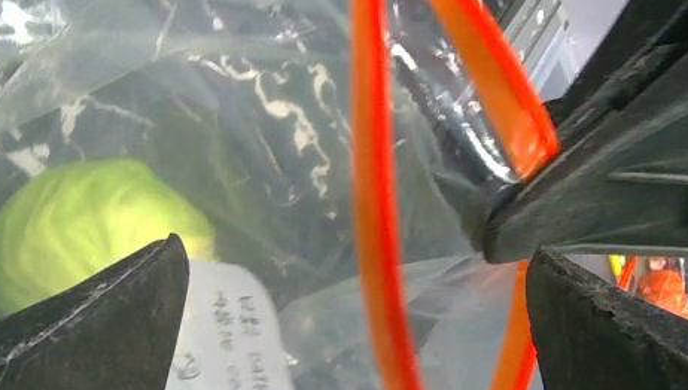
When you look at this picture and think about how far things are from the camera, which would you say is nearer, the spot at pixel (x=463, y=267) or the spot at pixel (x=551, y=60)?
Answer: the spot at pixel (x=463, y=267)
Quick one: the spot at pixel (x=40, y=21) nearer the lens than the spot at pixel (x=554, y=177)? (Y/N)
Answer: N
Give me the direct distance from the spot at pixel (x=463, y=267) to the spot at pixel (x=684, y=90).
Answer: around 72 millimetres
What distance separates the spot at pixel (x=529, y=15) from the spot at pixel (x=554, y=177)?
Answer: around 589 millimetres
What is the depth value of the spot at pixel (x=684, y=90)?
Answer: around 149 millimetres
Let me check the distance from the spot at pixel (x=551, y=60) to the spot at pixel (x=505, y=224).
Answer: around 627 millimetres
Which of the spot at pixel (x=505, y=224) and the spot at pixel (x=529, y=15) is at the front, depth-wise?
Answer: the spot at pixel (x=505, y=224)
